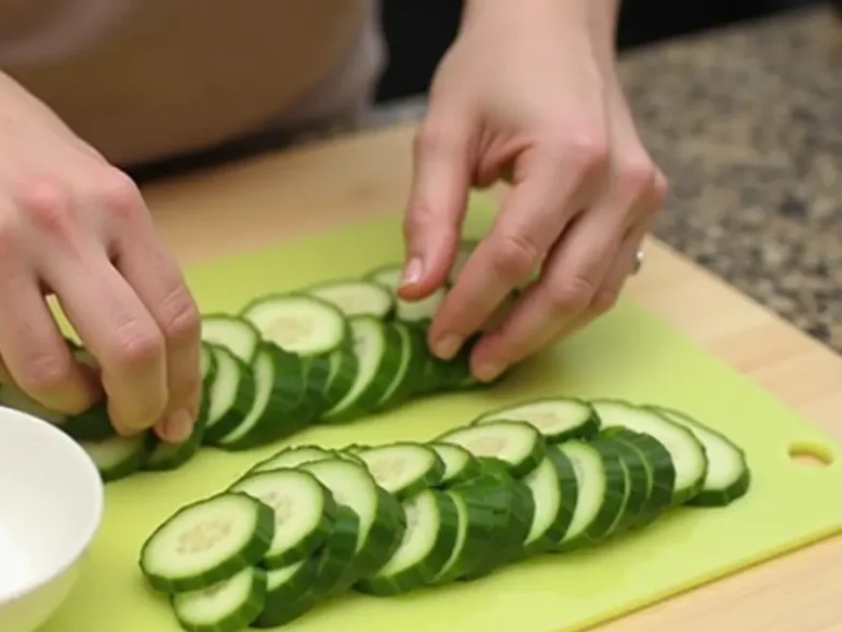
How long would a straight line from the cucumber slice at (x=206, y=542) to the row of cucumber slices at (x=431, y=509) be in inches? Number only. 3.0
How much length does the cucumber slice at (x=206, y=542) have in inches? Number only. 1.8
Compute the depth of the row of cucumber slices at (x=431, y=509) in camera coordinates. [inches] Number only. 30.9
